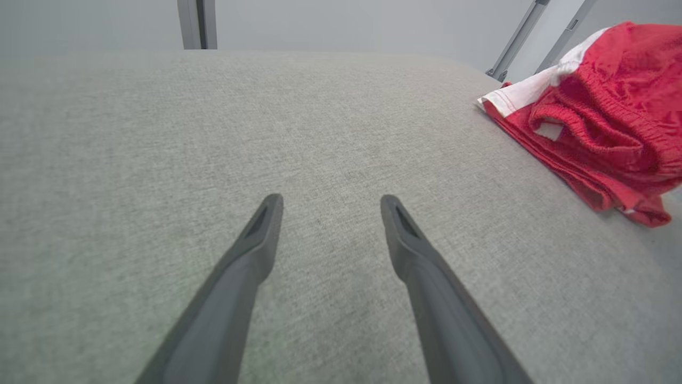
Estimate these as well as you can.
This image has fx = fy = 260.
Straight-line distance, the garment located at [601, 106] to the spot at [339, 302]: 25.8 centimetres.
As for the garment located at [601, 106] and the spot at [339, 302], the farther away is the garment located at [601, 106].
Of the spot at [132, 265] and the spot at [563, 346], the more distant from the viewpoint is the spot at [563, 346].
The direct distance between the spot at [349, 142] and the spot at [563, 346] works out to 15.8 centimetres.
The spot at [475, 285] has a depth from the camera of 12.7 centimetres.
Measured from the camera, the closer of the spot at [349, 142] and the spot at [137, 23] is the spot at [349, 142].
The straight-line distance between the spot at [297, 239] and the spot at [132, 265] is 6.4 centimetres.
